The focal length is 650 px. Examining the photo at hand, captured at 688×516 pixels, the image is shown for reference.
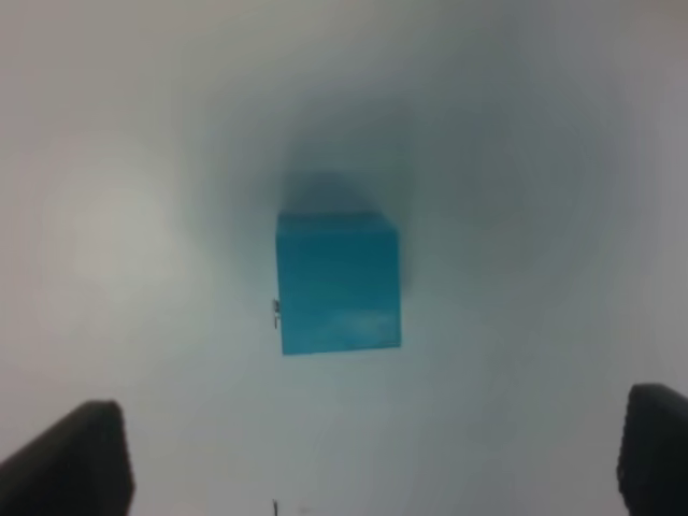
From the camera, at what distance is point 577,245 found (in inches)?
10.91

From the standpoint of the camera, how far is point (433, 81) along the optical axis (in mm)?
258

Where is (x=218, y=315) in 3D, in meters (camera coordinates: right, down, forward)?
(-0.051, 0.023, 0.264)

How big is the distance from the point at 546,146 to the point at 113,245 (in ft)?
0.579

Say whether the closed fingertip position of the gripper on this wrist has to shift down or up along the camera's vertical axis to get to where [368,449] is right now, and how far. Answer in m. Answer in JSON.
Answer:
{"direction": "down", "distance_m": 0.052}

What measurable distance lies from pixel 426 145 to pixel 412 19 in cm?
4.8

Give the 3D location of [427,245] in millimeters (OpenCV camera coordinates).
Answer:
(33, -6, 269)

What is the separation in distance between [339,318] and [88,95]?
12.5 centimetres

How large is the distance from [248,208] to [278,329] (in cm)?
5.1

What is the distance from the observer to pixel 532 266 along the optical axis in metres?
0.276

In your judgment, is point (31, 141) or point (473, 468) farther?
point (473, 468)

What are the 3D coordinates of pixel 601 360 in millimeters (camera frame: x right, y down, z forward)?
(111, 44, 288)

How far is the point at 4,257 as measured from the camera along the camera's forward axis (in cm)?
24.9

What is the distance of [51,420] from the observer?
263 millimetres

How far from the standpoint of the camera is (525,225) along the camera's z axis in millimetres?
273

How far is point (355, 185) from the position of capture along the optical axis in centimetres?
26.2

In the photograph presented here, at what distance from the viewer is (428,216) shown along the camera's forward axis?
26.7 cm

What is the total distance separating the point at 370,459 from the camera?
28.3cm

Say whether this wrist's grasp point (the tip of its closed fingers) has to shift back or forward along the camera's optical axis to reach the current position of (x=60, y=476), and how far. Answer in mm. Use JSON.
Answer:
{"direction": "back", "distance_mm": 25}

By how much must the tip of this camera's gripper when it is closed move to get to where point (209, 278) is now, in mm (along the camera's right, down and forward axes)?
(-57, -22, 140)

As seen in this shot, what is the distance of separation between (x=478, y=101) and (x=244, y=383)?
14.8cm

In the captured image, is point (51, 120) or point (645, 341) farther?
point (645, 341)

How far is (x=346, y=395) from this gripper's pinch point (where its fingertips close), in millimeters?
159

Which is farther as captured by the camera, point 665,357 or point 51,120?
point 665,357

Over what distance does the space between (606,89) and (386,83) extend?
0.090 m
